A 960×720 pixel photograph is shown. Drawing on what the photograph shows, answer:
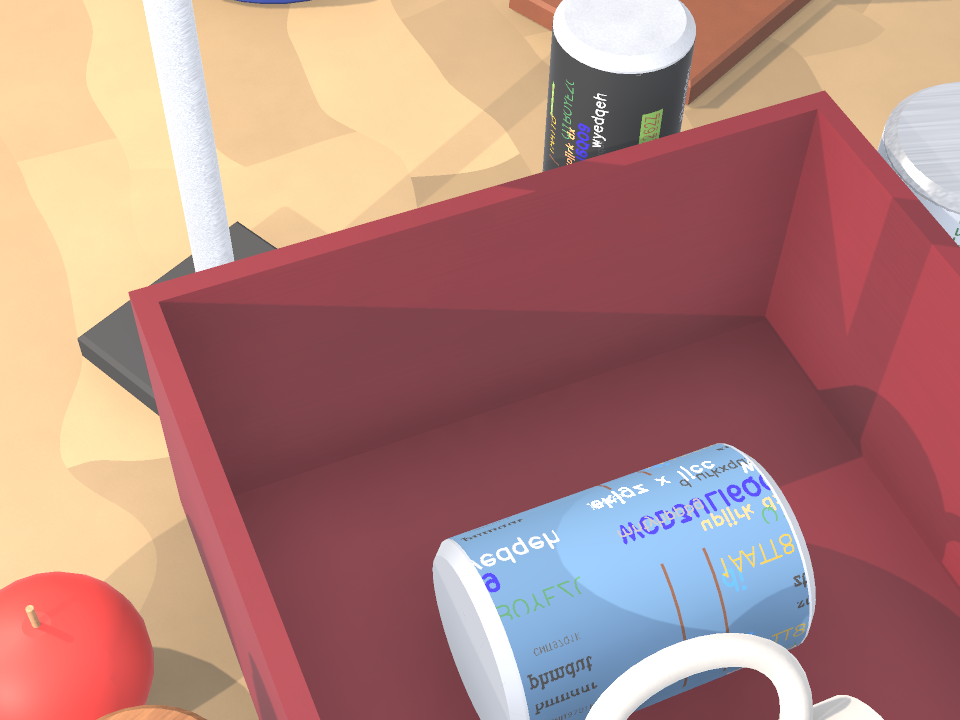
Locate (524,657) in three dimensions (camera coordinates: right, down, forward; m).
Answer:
(0.014, 0.091, 0.453)

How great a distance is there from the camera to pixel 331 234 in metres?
0.49

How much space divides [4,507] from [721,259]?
29.2 cm

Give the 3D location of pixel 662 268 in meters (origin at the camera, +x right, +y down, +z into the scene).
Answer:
(0.070, -0.035, 0.571)

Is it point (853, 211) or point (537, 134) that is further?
point (537, 134)

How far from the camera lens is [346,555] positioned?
0.55m

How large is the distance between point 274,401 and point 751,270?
200mm

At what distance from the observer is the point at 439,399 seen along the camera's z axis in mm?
575

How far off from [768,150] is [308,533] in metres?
0.22

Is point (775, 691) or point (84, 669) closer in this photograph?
point (84, 669)

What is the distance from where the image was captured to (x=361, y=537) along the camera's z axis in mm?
557

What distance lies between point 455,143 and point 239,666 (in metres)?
0.28

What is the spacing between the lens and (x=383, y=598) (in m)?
0.54

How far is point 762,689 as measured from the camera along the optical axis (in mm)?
520

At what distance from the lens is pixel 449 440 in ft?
1.92

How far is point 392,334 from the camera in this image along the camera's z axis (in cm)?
53.4

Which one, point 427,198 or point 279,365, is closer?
point 279,365
